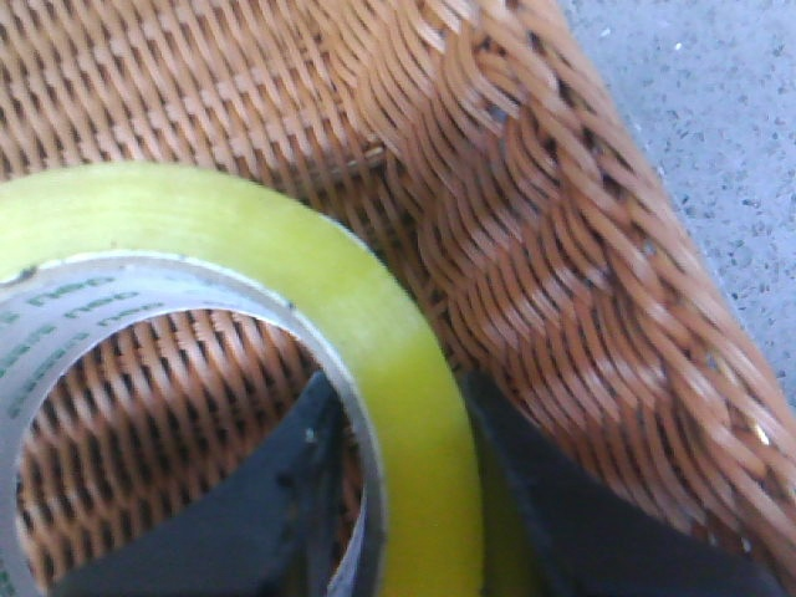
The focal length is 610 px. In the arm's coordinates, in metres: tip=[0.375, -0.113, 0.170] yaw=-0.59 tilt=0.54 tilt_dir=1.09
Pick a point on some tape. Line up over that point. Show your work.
Tape: at (387, 337)
Spot straight below the gripper: (396, 448)
Offset right in the image ≈ -0.001 m
Offset up in the image ≈ 0.019 m
Image right, in the arm's axes = (cos(yaw), sin(yaw)) = (cos(-0.59), sin(-0.59)) = (0.831, -0.556)
Image up, in the arm's axes = (-sin(yaw), cos(yaw)) = (0.556, 0.831)
Move = offset right · image right + offset up · image up = -0.001 · (0.831, -0.556) + 0.019 · (0.556, 0.831) = (0.010, 0.016) m
Goal = tip + move = (0.375, -0.113) + (0.010, 0.016) = (0.385, -0.097) m
Length of the move = √(0.010² + 0.016²) = 0.019 m
Already lined up (within 0.02 m)? 0.019 < 0.02, so yes
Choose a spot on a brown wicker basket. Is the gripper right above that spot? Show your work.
Brown wicker basket: at (560, 275)
Spot straight below the gripper: (396, 448)
Offset right in the image ≈ 0.033 m
Offset up in the image ≈ 0.035 m
Image right, in the arm's axes = (cos(yaw), sin(yaw)) = (cos(-0.59), sin(-0.59)) = (0.831, -0.556)
Image up, in the arm's axes = (-sin(yaw), cos(yaw)) = (0.556, 0.831)
Move = offset right · image right + offset up · image up = 0.033 · (0.831, -0.556) + 0.035 · (0.556, 0.831) = (0.047, 0.011) m
Goal = tip + move = (0.375, -0.113) + (0.047, 0.011) = (0.422, -0.102) m
Length of the move = √(0.047² + 0.011²) = 0.048 m
Lined up (within 0.02 m)? 0.048 ≥ 0.02, so no
